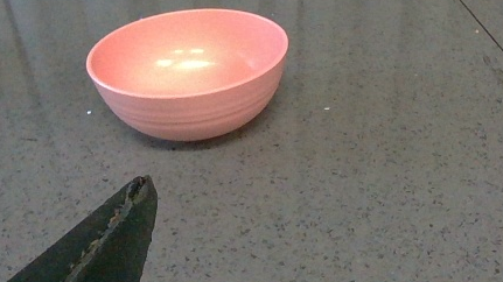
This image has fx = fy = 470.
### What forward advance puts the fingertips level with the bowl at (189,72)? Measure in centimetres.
26.9 cm forward.

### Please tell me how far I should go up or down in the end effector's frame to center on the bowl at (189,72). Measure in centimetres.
12.2 cm down.

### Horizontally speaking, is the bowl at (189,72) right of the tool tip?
No.

